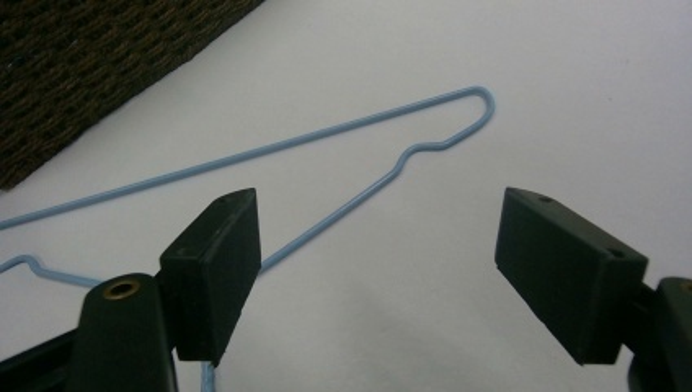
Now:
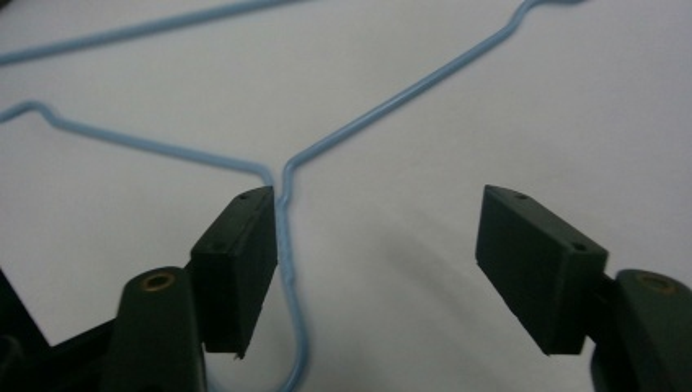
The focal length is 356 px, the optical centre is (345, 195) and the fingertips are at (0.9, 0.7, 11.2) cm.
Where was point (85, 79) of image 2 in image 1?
[70, 234]
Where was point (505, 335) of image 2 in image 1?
out of view
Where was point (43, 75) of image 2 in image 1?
[36, 234]
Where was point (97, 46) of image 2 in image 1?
[83, 207]
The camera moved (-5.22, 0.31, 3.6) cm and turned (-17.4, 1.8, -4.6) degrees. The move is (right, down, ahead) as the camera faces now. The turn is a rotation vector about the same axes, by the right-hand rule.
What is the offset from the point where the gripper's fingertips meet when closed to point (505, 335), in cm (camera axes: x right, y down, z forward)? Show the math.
Match in image 1: out of view, so can't triangulate
Depth ≈ 13.6 cm
Right of the camera = (x − centre x) × depth / focal length = (505 − 345) × 13.6 / 356 = 6.1 cm
Down from the camera = (y − centre y) × depth / focal length = (335 − 195) × 13.6 / 356 = 5.3 cm
From the fingertips = (right, down, depth) − fingertips = (6.1, 5.3, 13.6) − (0.9, 0.7, 11.2) = (5.2, 4.6, 2.4) cm
Would the fingertips close on that exact spot? no
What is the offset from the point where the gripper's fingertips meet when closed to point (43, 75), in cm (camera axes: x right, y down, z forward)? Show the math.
Match in image 1: (36, 234)
Lens distortion: small
Without the rotation = (36, 234) rotated by (17.4, -1.8, 4.6) degrees = (10, 97)
Parallax in x = 10 − 43 = -33 px
Pixels from centre = 10 − 345 = -335 px
Depth = (focal length × move right − pixels from centre × move ahead) / parallax = (356 × (-5.22) − (-335) × 3.6) / (-33) = (-1858.32 − (-1206)) / (-33) = -652.32 / (-33) = 19.8 cm
Right of the camera ≈ -17.0 cm
Down from the camera ≈ -6.7 cm
From the fingertips = (right, down, depth) − fingertips = (-17.0, -6.7, 19.8) − (0.9, 0.7, 11.2) = (-17.9, -7.4, 8.6) cm
Would the fingertips close on that exact spot? no
